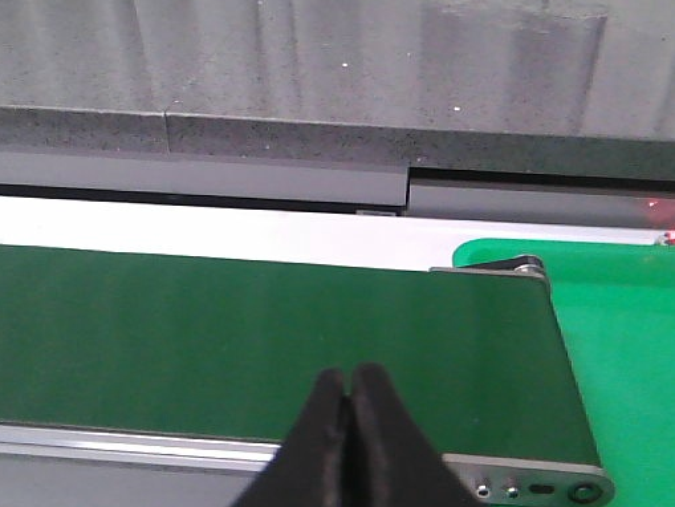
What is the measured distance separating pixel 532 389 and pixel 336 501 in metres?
0.295

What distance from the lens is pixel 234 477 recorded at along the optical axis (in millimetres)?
332

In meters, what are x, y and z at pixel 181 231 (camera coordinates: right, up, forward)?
(-0.143, 0.020, 0.601)

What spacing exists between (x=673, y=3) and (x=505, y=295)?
2.671 ft

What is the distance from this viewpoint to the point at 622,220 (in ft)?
2.028

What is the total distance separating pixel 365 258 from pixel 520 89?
0.831 ft

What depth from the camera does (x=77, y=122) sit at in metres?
0.595

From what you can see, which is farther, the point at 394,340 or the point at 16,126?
the point at 16,126

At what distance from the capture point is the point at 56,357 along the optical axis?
0.362m

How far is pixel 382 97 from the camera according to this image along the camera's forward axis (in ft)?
2.088

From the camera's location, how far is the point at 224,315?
1.297 ft

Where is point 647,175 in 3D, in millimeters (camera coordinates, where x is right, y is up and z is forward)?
(278, 69, 582)

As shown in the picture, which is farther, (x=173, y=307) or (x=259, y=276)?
(x=259, y=276)

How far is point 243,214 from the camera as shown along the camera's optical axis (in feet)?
2.053

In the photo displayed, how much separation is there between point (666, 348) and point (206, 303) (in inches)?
12.98

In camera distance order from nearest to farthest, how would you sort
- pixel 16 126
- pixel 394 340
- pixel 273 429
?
1. pixel 273 429
2. pixel 394 340
3. pixel 16 126

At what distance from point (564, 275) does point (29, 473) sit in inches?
15.87

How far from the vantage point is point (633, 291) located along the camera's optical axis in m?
0.528

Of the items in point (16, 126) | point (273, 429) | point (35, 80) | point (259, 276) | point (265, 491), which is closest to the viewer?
point (265, 491)

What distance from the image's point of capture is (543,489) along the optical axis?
1.014ft

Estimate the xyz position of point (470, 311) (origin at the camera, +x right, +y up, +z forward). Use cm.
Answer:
(8.2, -3.5, 40.1)

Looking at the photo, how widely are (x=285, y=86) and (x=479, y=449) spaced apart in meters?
0.445

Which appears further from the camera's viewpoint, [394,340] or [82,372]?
[394,340]
